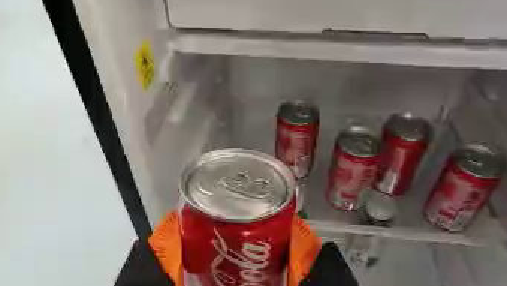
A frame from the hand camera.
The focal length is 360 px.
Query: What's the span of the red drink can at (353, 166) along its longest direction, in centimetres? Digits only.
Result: 10.7
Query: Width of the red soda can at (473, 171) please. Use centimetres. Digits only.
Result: 5.5
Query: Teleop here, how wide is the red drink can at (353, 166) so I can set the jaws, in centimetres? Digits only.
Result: 5.2
